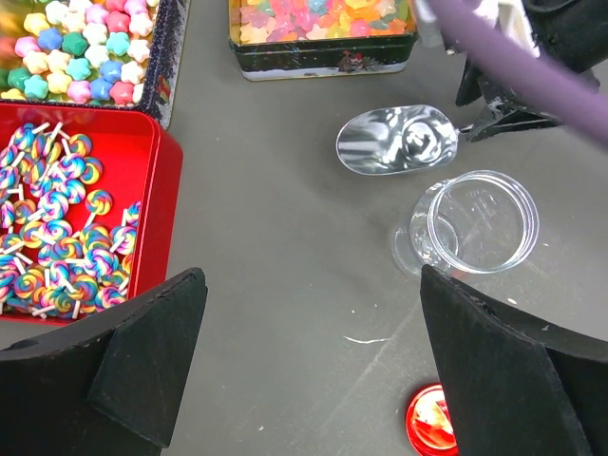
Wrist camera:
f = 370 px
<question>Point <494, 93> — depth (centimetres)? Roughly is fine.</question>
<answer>~23 cm.</answer>
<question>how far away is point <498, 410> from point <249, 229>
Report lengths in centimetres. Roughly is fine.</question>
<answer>~29 cm.</answer>
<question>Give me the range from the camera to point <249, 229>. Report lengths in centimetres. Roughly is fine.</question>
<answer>~35 cm.</answer>
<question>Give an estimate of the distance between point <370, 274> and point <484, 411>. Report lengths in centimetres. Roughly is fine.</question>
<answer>~25 cm.</answer>
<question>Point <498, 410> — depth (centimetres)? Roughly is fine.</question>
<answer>~9 cm.</answer>
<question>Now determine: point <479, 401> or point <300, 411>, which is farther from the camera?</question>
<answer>Point <300, 411>.</answer>
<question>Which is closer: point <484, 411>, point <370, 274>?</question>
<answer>Point <484, 411>.</answer>
